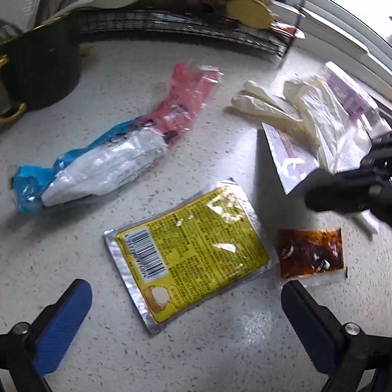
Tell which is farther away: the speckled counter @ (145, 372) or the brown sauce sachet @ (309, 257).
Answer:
the brown sauce sachet
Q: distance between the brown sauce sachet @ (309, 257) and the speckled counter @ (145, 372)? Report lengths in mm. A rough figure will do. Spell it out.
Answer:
one hundred forty-nine millimetres
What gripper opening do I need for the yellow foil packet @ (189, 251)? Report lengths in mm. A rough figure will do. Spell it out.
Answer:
sixty-five millimetres
